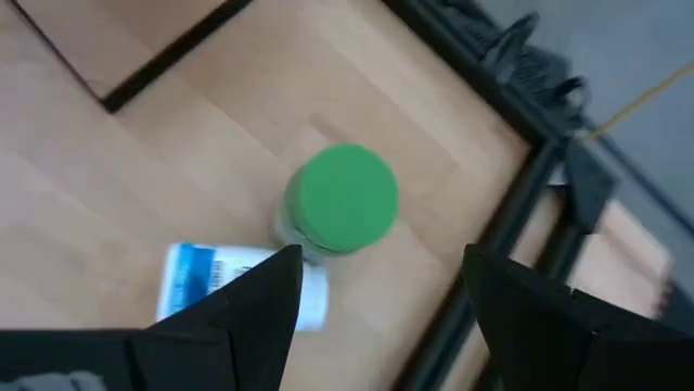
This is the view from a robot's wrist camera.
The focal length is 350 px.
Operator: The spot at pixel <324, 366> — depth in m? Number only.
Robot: 0.218
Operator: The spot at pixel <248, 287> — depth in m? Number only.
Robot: 0.075
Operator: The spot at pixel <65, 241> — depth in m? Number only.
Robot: 0.187
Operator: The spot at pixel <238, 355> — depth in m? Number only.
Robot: 0.061
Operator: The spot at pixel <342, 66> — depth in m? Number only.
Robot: 0.259
